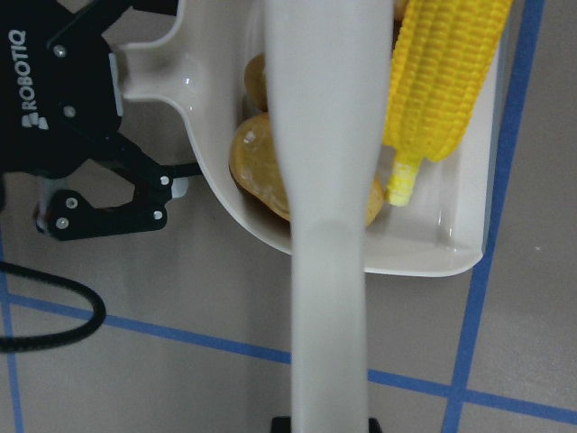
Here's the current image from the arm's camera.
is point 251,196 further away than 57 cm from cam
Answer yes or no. No
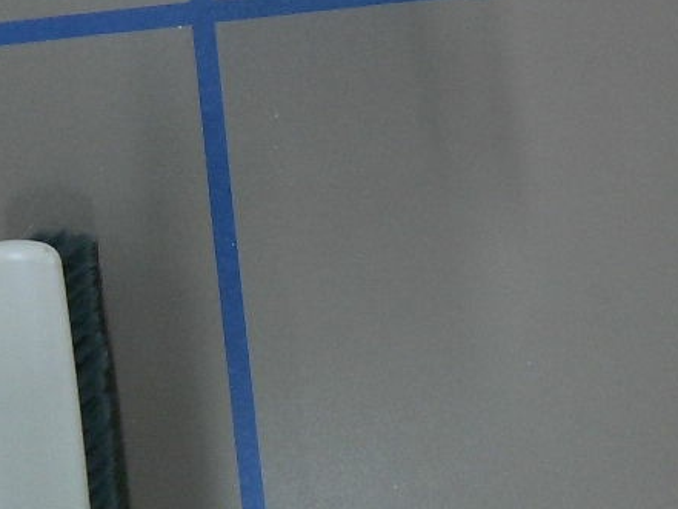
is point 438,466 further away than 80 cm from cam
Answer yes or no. No
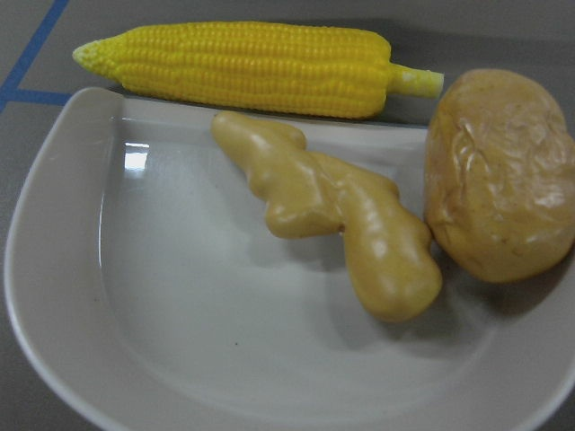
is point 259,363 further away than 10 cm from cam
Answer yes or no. Yes
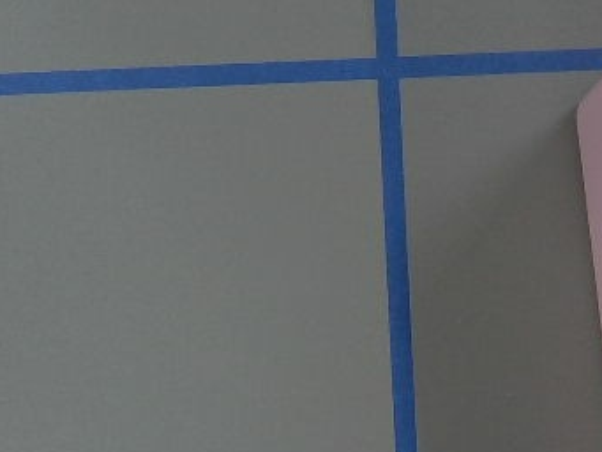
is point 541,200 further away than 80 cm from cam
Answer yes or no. No
